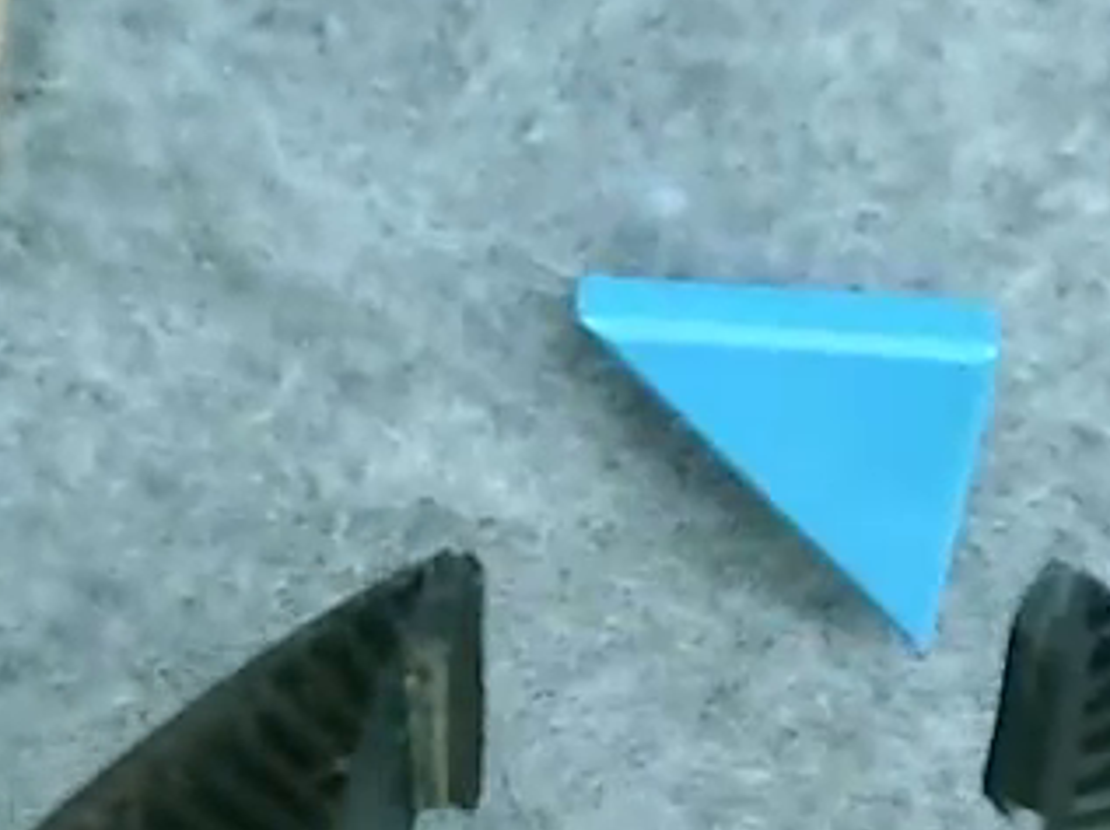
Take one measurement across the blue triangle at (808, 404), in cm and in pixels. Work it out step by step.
Physical size ≈ 2.2 cm
Opposite edges: (741, 476), (912, 296)
Size in the image = √((912 - 741)² + (476 - 296)²) = 248 px
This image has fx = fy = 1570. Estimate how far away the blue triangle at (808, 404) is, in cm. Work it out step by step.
Depth = focal length × physical size / size in the image = 1570 × 2.2 / 248 = 13.9 cm
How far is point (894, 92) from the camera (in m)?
0.14
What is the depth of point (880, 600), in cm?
14.3
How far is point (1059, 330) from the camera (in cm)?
14.3
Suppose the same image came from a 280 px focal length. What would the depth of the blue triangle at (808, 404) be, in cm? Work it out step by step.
Depth = focal length × physical size / size in the image = 280 × 2.2 / 248 = 2.5 cm
